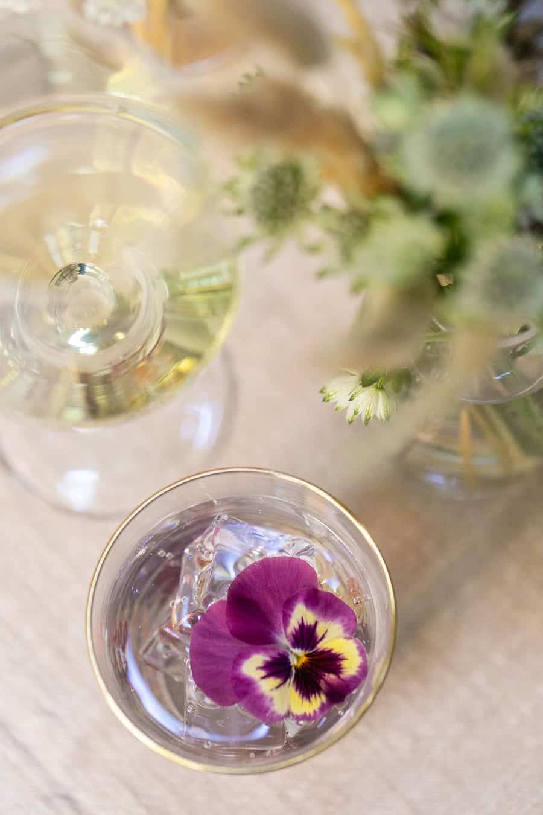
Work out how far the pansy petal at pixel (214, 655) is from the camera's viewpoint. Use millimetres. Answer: 322 mm
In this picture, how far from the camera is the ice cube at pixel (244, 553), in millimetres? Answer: 355 mm
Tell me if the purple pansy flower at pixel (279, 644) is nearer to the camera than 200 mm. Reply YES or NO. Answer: NO
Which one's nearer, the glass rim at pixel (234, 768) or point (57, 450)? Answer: the glass rim at pixel (234, 768)
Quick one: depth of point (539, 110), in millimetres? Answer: 257 mm
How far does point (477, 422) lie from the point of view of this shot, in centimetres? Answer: 35.2 cm
